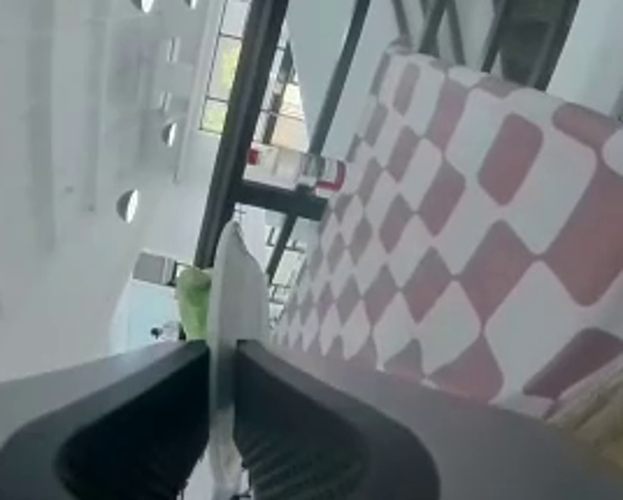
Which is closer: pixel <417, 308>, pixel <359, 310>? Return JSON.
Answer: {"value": "pixel <417, 308>"}
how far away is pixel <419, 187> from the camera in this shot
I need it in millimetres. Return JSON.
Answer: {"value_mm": 512}
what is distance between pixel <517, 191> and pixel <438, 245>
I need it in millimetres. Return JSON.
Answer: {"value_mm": 134}
